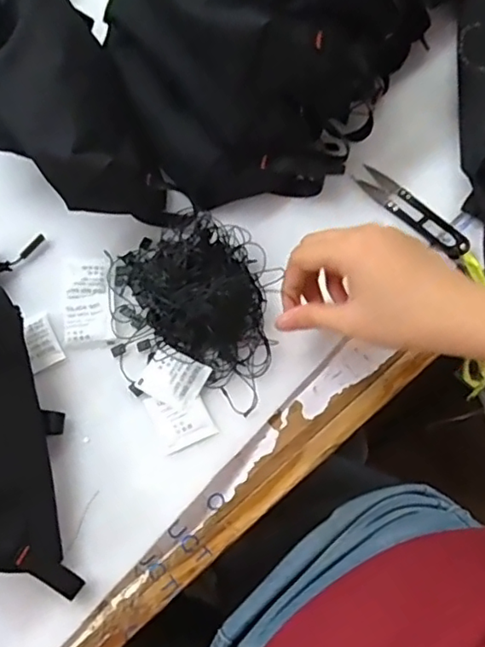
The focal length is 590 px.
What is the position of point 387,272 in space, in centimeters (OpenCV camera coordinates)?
(8.5, -2.9, 35.7)

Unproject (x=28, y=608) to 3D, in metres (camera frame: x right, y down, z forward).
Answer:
(-0.146, 0.194, 0.376)

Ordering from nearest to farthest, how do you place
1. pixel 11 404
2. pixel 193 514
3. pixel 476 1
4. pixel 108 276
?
pixel 11 404, pixel 193 514, pixel 108 276, pixel 476 1

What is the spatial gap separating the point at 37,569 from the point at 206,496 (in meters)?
0.124

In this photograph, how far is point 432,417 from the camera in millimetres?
867

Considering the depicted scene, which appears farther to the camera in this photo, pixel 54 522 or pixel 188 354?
pixel 188 354

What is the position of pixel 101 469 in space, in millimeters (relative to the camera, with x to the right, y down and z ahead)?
(-100, 104, 404)

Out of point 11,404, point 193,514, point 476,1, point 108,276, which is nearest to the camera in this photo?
point 11,404

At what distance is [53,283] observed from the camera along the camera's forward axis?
455 millimetres

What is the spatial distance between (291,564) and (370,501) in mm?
81

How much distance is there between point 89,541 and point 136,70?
0.349m

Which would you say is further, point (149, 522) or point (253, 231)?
point (253, 231)

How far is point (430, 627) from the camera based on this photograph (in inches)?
13.15

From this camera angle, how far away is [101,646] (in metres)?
0.377

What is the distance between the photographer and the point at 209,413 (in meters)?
0.418

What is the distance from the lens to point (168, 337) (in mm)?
436

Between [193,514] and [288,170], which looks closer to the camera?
[193,514]

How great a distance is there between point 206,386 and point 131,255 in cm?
12.0

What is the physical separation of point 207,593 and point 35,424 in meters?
0.295

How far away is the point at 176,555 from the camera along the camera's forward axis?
1.306ft

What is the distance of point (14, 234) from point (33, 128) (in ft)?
0.334

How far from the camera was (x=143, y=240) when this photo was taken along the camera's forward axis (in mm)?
463

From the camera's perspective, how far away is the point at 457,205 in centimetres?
47.9
